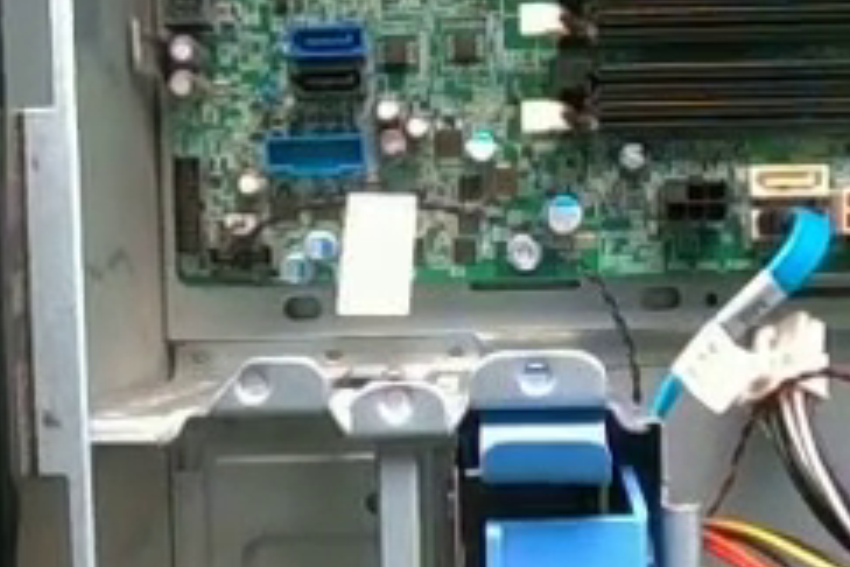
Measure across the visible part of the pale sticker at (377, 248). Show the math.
Physical size ≈ 2.4 cm
Edges: (377, 194), (377, 316)
Size in the image = 316 - 194 = 122 px
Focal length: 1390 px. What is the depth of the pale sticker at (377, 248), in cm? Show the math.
Depth = focal length × physical size / size in the image = 1390 × 2.4 / 122 = 27.3 cm
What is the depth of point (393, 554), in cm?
18.4
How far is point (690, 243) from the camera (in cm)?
31.7
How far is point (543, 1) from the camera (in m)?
0.314
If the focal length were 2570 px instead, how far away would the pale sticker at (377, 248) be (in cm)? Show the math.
Depth = focal length × physical size / size in the image = 2570 × 2.4 / 122 = 50.6 cm
